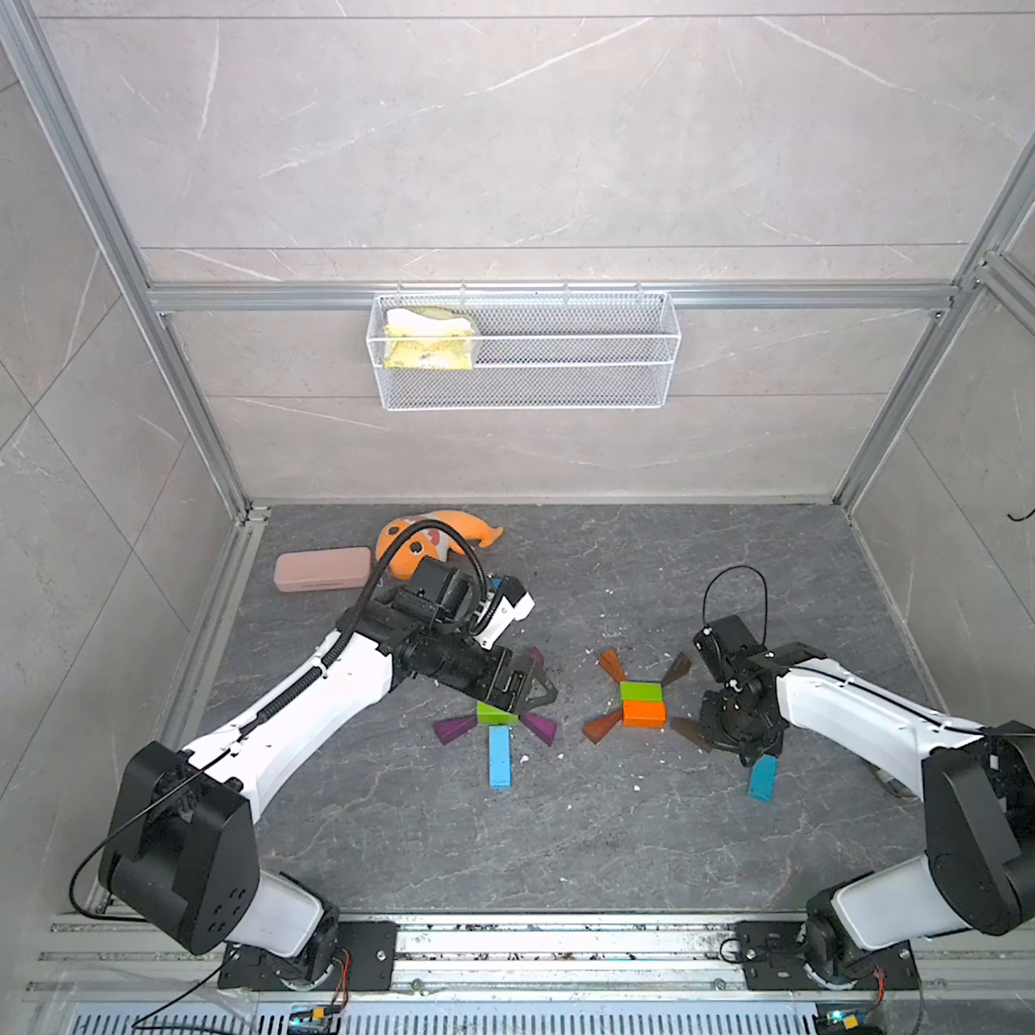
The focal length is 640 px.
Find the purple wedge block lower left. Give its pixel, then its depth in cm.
(447, 729), 91.9 cm
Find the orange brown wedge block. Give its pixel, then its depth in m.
(608, 661), 0.988 m
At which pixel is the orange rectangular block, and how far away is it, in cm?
(636, 714), 91.7 cm
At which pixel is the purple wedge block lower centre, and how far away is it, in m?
(546, 729), 0.920 m
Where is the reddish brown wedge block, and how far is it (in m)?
(596, 729), 0.912 m
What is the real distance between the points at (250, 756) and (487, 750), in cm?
48.6
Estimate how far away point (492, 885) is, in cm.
80.3
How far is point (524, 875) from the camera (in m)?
0.811
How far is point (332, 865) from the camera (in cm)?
81.7
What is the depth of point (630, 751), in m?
0.911
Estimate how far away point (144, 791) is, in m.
0.434
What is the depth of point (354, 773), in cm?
89.7
